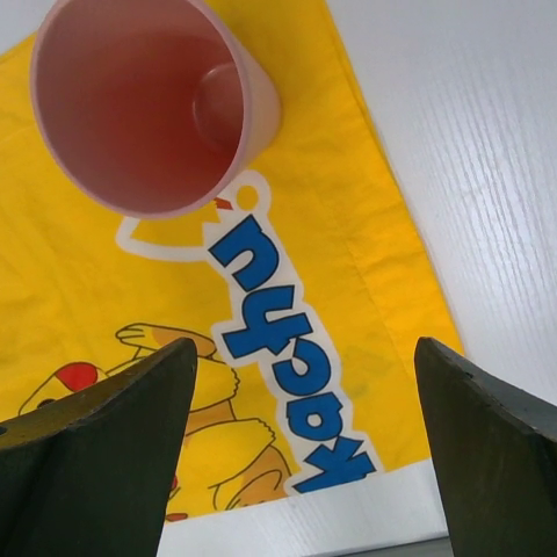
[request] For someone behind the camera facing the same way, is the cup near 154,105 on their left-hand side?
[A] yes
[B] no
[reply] A
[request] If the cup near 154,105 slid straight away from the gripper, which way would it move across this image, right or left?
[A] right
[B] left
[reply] B
